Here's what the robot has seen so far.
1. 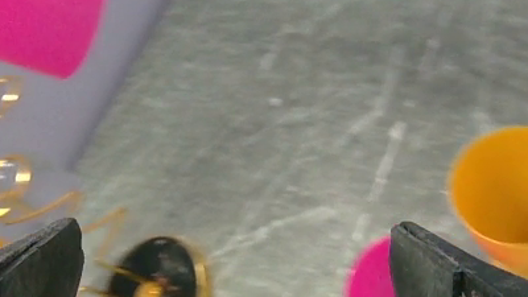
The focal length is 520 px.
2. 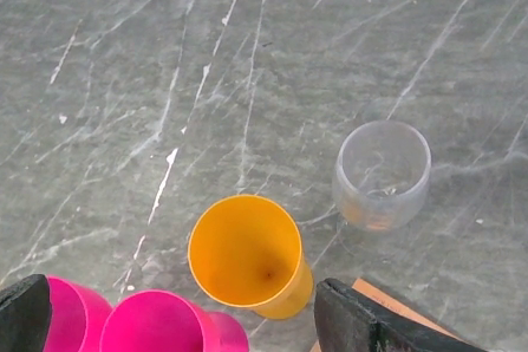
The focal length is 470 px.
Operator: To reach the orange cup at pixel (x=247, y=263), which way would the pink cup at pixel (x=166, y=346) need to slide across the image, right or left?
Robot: Right
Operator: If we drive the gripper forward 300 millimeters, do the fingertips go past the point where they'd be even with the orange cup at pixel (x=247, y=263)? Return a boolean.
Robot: True
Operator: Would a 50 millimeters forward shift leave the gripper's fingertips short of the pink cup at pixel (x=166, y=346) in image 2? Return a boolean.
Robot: True
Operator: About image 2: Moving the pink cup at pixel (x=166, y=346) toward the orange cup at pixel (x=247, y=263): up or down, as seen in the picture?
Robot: Up
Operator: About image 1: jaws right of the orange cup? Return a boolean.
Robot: False
